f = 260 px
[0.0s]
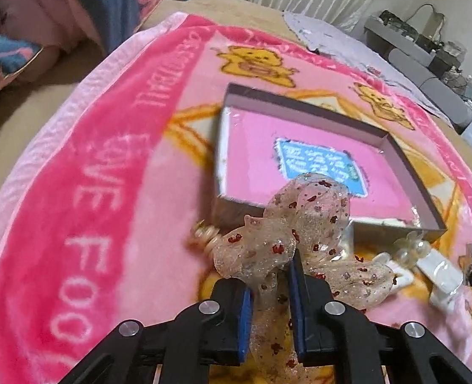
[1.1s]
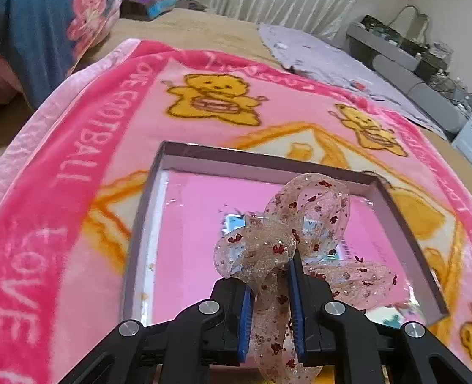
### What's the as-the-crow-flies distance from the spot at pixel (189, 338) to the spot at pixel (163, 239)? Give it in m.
0.181

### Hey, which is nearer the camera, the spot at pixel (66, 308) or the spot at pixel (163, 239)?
spot at pixel (66, 308)

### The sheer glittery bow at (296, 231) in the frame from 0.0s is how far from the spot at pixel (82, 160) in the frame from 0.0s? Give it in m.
0.237

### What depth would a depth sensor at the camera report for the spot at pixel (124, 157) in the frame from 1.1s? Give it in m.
0.300

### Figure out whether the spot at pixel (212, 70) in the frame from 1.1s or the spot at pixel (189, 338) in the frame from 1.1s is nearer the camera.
spot at pixel (189, 338) in the frame from 1.1s

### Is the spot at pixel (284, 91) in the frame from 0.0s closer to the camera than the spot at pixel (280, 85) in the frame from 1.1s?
yes

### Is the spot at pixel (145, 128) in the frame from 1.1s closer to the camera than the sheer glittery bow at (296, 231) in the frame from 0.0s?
no

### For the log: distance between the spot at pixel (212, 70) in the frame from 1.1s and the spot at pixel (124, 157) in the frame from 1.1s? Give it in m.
0.356

